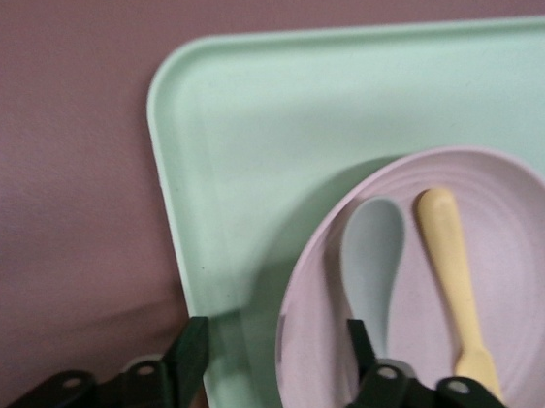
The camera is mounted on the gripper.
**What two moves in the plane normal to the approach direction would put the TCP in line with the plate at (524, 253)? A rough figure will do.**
Aligning the claw with the plate at (524, 253) in the gripper's own frame takes 0.15m right and 0.03m up.

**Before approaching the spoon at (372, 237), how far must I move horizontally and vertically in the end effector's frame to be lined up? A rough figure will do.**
To line the gripper up with the spoon at (372, 237) in its own frame, it should move 0.05m right and 0.05m up.

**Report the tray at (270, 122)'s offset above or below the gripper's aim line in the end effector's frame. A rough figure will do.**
The up/down offset of the tray at (270, 122) from the tool axis, in the tool frame, is 0.10m up.

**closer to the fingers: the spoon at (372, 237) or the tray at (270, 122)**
Of the spoon at (372, 237) and the tray at (270, 122), the manipulator's fingertips sit nearer to the spoon.

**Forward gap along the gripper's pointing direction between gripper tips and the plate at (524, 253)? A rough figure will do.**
The approach-axis offset between the TCP and the plate at (524, 253) is 0.07m.

